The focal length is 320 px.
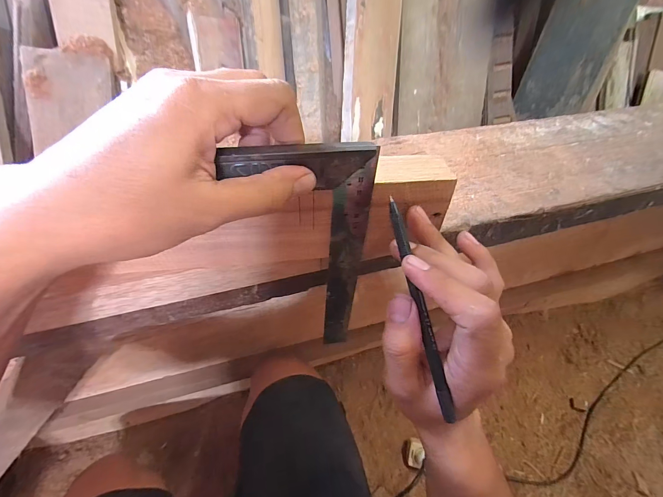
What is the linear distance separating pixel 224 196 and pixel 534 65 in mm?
1469

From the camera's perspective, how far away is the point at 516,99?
1.28 meters

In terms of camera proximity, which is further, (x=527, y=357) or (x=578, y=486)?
(x=527, y=357)

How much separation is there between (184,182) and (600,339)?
1.30 m

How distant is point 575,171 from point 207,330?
0.61 meters

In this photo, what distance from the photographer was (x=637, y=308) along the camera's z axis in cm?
109.4

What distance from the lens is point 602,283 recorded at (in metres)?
1.06

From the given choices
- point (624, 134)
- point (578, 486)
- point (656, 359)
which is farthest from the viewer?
point (656, 359)

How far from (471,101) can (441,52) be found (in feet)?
0.56

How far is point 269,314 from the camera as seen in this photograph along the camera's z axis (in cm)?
58.6

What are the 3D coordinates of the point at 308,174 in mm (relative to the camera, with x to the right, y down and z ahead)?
(-13, -42, 186)

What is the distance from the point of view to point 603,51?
1.20 m

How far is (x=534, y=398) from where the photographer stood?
913 millimetres

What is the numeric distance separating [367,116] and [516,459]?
0.96 meters

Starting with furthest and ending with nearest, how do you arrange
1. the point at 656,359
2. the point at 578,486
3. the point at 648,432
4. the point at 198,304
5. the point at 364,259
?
1. the point at 656,359
2. the point at 648,432
3. the point at 578,486
4. the point at 198,304
5. the point at 364,259

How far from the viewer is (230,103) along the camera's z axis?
0.15 m

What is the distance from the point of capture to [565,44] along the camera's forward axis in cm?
115.6

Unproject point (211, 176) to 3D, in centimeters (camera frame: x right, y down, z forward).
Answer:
(-6.1, -3.7, 16.5)

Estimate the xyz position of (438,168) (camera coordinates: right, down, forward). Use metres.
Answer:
(0.074, -0.056, 0.226)

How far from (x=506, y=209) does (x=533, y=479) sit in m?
0.77

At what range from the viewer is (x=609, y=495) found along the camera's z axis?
740mm

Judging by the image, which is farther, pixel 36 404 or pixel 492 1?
pixel 492 1

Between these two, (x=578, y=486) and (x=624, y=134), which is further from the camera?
(x=578, y=486)
